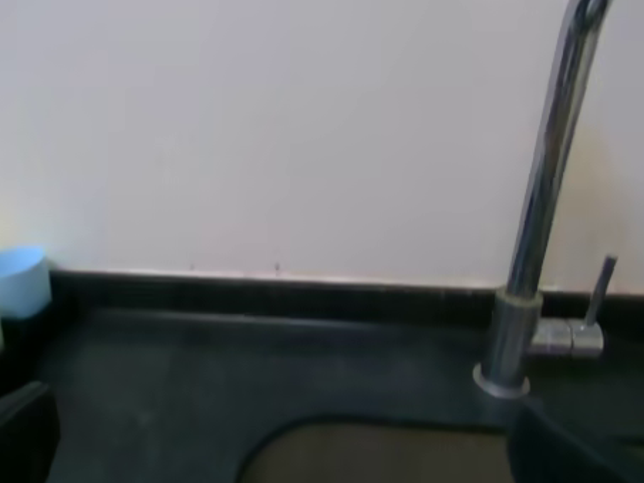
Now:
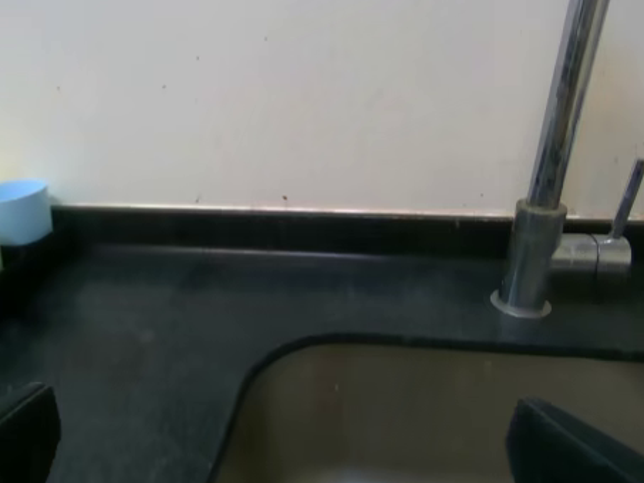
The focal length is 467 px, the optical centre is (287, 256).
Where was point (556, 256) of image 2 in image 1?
[533, 341]
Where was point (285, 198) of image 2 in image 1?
[277, 267]
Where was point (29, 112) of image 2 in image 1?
[28, 183]
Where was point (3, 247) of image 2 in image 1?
[4, 323]
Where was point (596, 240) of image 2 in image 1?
[571, 326]
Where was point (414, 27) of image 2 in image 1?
[399, 114]
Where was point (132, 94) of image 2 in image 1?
[130, 168]
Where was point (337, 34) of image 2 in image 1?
[326, 119]
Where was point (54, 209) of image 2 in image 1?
[53, 275]
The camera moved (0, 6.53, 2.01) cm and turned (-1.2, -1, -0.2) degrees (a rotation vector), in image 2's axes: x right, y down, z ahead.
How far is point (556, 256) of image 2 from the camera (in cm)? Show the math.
Match in image 1: (533, 341)
Lens distortion: small
Corrected for the turn = (533, 341) rotated by (1.2, 1, 0.2) degrees = (542, 333)
Parallax in y = 333 - 256 = 77 px
Pixels from centre = 333 - 256 = 77 px
Depth = (focal length * move down - pixels from centre * move ahead) / parallax = (467 * 6.53 - 77 * 2.01) / 77 = (3049.51 - 154.77) / 77 = 2894.74 / 77 = 37.6 cm
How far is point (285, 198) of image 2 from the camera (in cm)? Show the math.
Match in image 1: (277, 267)
Lens distortion: small
Corrected for the turn = (277, 267) rotated by (1.2, 1, 0.2) degrees = (285, 257)
Parallax in y = 257 - 198 = 59 px
Pixels from centre = 257 - 256 = 1 px
Depth = (focal length * move down - pixels from centre * move ahead) / parallax = (467 * 6.53 - 1 * 2.01) / 59 = (3049.51 - 2.01) / 59 = 3047.5 / 59 = 51.7 cm
